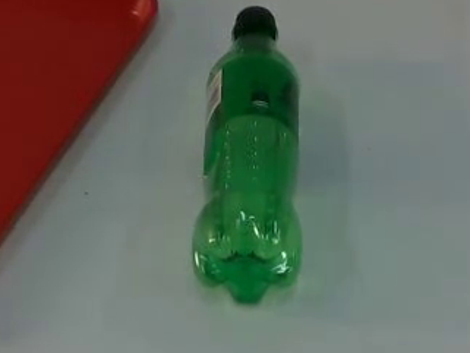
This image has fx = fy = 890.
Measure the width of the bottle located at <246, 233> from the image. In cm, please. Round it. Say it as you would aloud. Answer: Six centimetres
